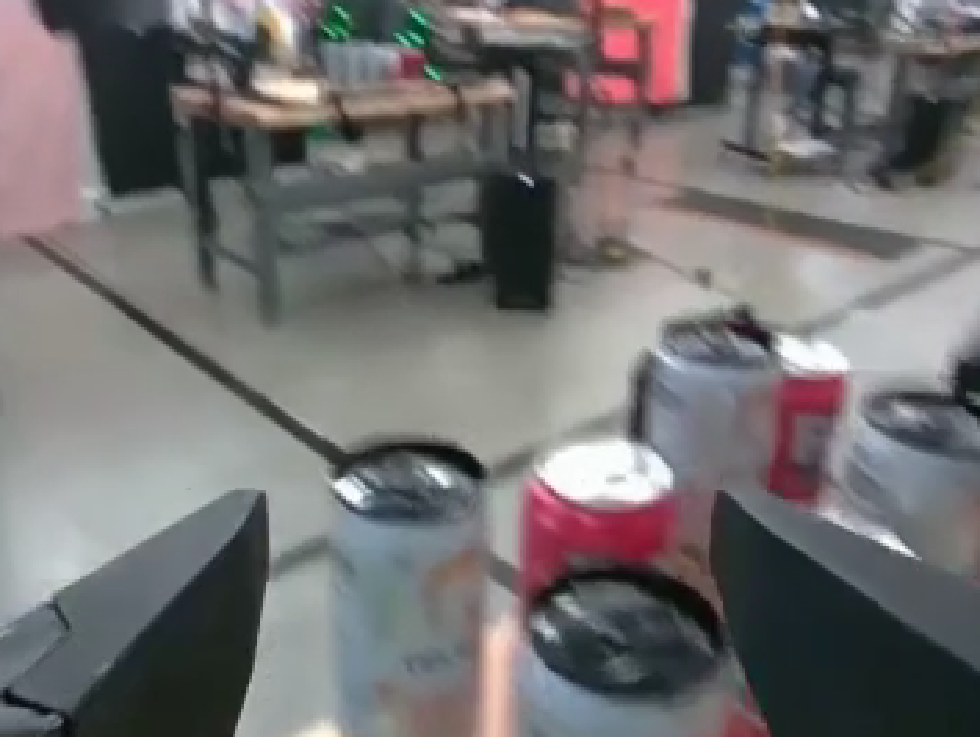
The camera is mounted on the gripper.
<question>How far sideways must you move the gripper to be aligned with the red can at pixel <599, 491>?</question>
<answer>Best guess: 62 millimeters right.</answer>
<question>The gripper tips — how far from the black lid at pixel <618, 627>?</question>
<answer>Approximately 143 millimeters.</answer>
<question>Determine how far the end effector tips are from the tall silver black-topped can at pixel <408, 533>.</question>
<answer>Estimated at 178 millimeters.</answer>
